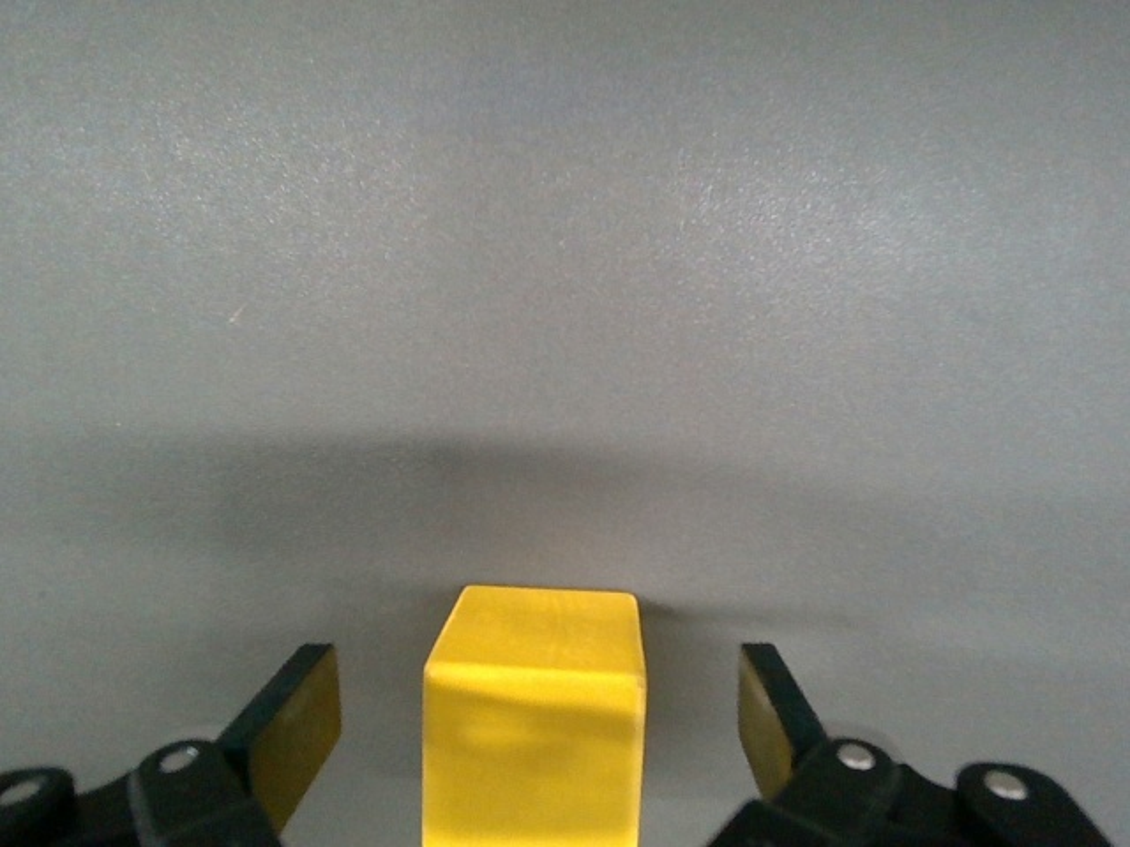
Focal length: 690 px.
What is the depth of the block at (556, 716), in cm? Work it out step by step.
Real span: about 4.6 cm
Endpoints: (422, 716), (645, 716)
Span in pixels = 645 - 422 = 223 px
Distance = focal length * real span / span in pixels = 690 * 4.6 / 223 = 14.2 cm
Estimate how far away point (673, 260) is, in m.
0.185
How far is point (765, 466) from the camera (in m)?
0.191
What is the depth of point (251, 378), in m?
0.190
